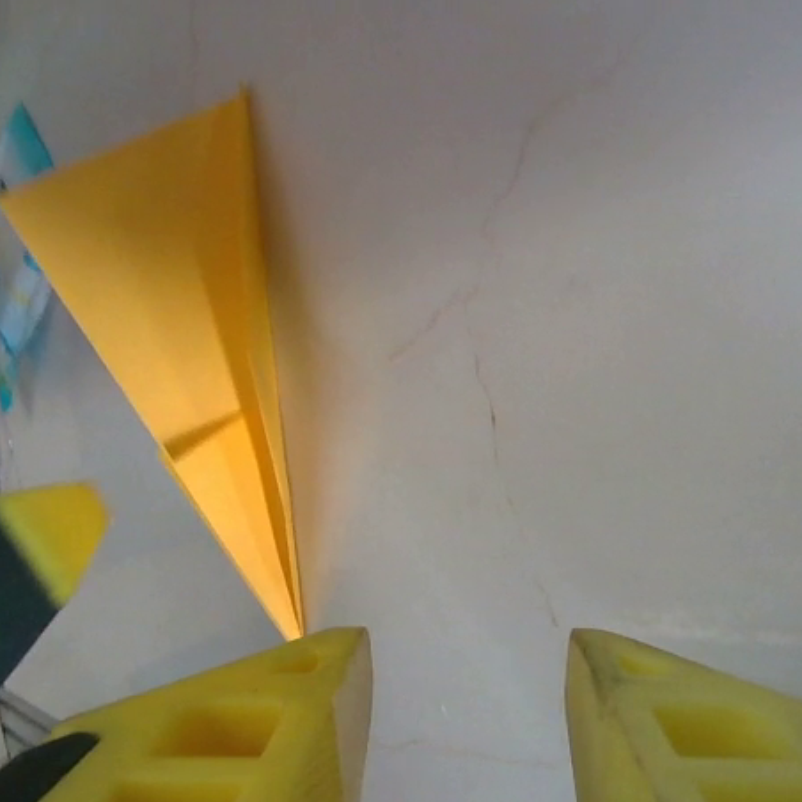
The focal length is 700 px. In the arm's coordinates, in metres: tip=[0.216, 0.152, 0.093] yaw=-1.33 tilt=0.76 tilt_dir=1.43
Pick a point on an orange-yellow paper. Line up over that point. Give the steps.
Orange-yellow paper: pixel (141, 235)
Where the gripper would land: (717, 504)
Gap right in the picture ≈ -0.180 m
Gap up in the picture ≈ 0.061 m
Picture right, in the arm's axes = (cos(yaw), sin(yaw)) = (cos(-1.33), sin(-1.33)) = (0.238, -0.971)
Picture up, in the arm's axes = (-sin(yaw), cos(yaw)) = (0.971, 0.238)
Move = gap right × picture right + gap up × picture up = -0.180 × (0.238, -0.971) + 0.061 × (0.971, 0.238) = (0.016, 0.189) m
Goal = tip + move = (0.216, 0.152) + (0.016, 0.189) = (0.232, 0.341) m
Distance to move = √(0.016² + 0.189²) = 0.190 m
Lined up to begin with (within 0.02 m)? 0.190 ≥ 0.02, so no
